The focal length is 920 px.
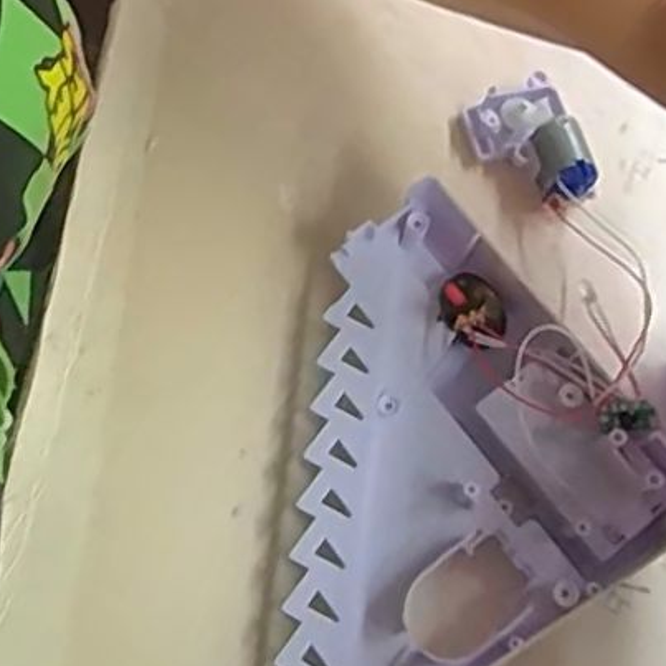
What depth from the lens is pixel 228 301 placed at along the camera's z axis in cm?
30.8

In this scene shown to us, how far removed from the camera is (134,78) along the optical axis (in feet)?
1.100

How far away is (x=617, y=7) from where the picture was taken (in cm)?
23.7

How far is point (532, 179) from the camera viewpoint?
334mm

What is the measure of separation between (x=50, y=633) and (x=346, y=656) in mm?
86

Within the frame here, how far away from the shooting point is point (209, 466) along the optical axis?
28.9 cm

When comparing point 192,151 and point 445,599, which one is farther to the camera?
point 192,151

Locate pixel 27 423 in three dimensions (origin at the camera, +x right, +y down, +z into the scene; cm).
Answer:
(-9.6, 2.8, 28.6)

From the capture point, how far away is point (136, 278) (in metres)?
0.307

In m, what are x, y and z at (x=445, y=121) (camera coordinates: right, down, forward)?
(0.042, -0.079, 0.343)

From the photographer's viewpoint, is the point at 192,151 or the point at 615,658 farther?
the point at 192,151

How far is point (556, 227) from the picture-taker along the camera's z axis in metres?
0.334

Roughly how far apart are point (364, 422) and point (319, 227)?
74mm

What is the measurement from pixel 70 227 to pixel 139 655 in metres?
0.139

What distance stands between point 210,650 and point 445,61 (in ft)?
0.739

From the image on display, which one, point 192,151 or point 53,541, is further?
point 192,151

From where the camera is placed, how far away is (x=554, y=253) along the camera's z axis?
13.24 inches

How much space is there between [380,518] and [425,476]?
19mm

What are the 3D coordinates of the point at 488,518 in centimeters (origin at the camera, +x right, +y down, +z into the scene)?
(4.7, 5.6, 28.2)

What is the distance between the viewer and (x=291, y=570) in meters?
0.282

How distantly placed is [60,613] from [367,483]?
0.099m
